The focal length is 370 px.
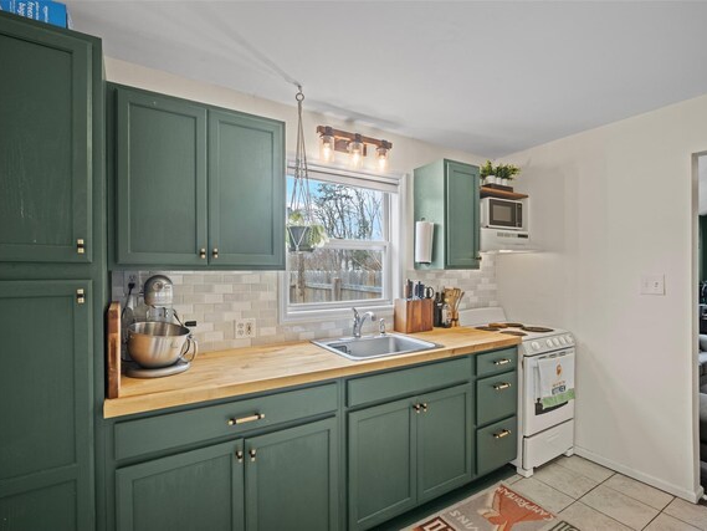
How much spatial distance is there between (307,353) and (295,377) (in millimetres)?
421

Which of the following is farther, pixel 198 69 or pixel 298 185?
pixel 298 185

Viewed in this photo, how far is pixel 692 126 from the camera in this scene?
239 cm

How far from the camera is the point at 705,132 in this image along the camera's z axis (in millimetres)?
2341

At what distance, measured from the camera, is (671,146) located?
2483mm

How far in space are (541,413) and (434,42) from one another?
8.21ft

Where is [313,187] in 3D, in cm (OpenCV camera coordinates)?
(-29, -56, 265)

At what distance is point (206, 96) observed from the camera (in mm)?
2142

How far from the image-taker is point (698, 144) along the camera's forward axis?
2.36 m

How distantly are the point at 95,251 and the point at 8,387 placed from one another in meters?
0.50

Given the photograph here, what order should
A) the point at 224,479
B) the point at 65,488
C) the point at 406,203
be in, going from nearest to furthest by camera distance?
the point at 65,488 → the point at 224,479 → the point at 406,203

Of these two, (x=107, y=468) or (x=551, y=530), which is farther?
(x=551, y=530)

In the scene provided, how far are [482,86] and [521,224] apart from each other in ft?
4.87

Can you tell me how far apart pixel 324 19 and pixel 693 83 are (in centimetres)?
218

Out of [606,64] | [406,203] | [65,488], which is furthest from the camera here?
[406,203]

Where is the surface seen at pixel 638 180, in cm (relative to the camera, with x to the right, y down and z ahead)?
(199, -59, 264)

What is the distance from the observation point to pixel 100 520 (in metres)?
1.31

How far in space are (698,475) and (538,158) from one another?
8.19 ft

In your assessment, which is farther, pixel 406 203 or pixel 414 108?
pixel 406 203

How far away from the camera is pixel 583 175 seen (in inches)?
116

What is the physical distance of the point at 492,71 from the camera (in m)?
2.02

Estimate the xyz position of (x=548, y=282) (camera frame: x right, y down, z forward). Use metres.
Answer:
(1.66, 0.15, 3.20)

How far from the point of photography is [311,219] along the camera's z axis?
228cm
